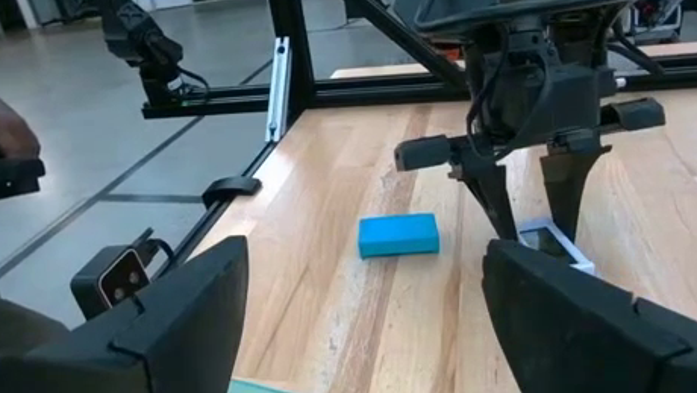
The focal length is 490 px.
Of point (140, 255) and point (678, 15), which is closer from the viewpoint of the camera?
point (140, 255)

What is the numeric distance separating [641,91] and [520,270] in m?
0.61

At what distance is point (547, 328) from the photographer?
0.274ft

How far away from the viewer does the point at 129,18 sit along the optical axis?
0.66m

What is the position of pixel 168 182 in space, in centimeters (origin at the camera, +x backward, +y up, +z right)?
(-240.1, 6.9, -90.3)

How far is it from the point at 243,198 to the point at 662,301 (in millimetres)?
362

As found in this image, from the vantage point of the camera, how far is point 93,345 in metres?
0.06

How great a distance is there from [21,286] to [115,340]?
2181 mm

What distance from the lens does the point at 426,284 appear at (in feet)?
1.18

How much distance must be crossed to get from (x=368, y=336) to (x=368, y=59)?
112.74 inches

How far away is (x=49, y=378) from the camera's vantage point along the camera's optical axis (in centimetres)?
4.0

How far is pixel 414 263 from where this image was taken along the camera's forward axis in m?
0.38

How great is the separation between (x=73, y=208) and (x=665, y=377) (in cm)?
265.1

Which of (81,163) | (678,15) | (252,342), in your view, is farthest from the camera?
(81,163)

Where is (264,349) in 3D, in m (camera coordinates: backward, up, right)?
(-0.325, -0.101, -0.056)

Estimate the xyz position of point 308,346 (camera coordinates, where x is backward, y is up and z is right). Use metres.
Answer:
(-0.322, -0.097, -0.027)

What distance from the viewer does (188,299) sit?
0.07m

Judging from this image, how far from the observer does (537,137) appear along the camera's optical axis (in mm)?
295

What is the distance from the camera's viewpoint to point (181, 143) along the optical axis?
2.88 meters

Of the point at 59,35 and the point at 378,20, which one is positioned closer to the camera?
the point at 378,20

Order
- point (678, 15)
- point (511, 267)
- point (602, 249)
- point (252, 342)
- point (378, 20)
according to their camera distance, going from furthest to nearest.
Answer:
point (678, 15) → point (378, 20) → point (602, 249) → point (252, 342) → point (511, 267)

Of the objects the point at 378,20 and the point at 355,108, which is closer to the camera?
the point at 378,20

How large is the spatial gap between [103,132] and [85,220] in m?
1.19
